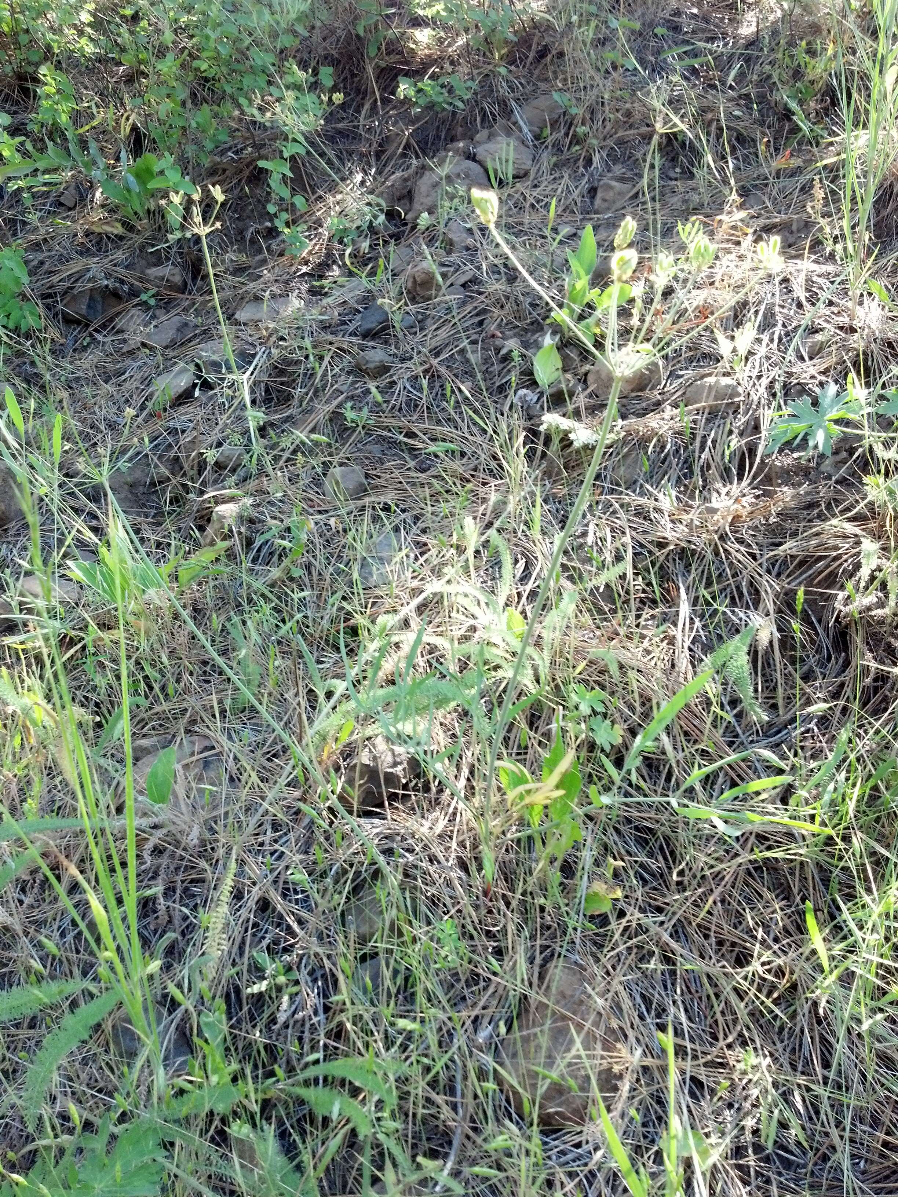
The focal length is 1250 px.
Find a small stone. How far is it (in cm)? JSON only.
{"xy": [562, 1051], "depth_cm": 93.5}
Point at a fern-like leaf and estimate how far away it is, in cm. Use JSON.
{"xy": [61, 1050], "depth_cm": 89.7}
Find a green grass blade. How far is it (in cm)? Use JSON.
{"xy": [666, 717], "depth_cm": 101.0}
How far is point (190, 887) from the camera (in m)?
1.029
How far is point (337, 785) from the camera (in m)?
1.037
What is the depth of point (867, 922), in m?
0.983
